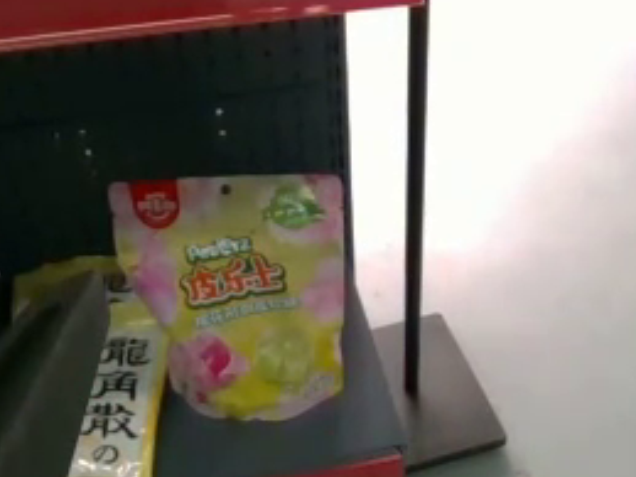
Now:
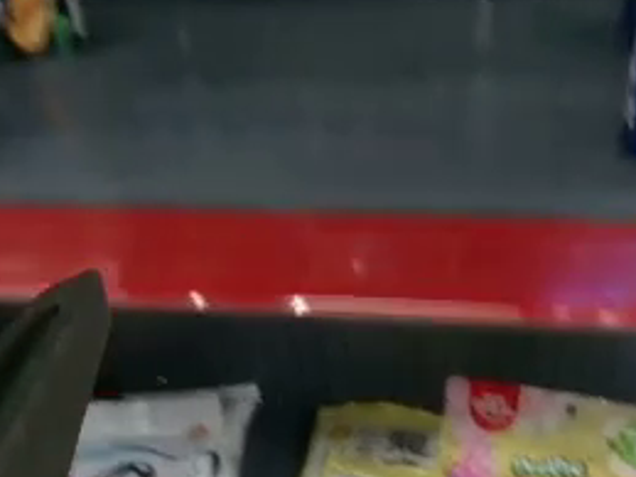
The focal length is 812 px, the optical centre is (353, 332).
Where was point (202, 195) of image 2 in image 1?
out of view
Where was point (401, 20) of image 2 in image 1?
out of view
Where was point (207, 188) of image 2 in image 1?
out of view
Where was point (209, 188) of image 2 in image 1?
out of view
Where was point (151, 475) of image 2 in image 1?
out of view
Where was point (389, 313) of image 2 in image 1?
out of view
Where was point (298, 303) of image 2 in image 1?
out of view
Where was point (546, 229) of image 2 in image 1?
out of view
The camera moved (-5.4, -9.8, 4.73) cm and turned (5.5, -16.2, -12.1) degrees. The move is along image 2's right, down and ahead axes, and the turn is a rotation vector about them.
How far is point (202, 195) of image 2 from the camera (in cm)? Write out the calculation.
In image 1: out of view, so can't triangulate
Depth by eye ≈ 34.2 cm
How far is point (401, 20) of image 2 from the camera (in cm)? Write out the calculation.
In image 1: out of view, so can't triangulate
Depth by eye ≈ 52.9 cm
